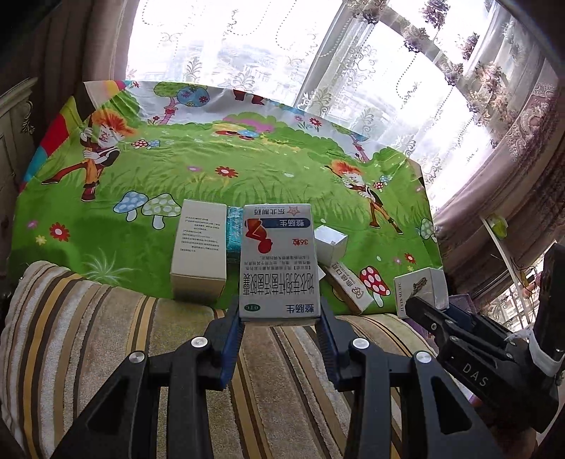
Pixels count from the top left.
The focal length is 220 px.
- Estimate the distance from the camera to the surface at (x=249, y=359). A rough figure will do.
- Around 0.14m.
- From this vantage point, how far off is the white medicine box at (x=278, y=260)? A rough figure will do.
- Roughly 0.11m from the viewpoint.
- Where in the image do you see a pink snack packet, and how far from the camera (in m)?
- This image doesn't seem to have a pink snack packet in it.
